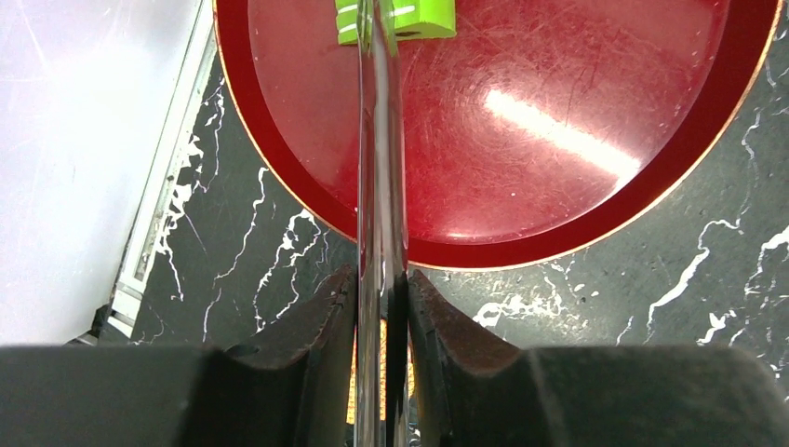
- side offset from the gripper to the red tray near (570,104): 114 mm to the right
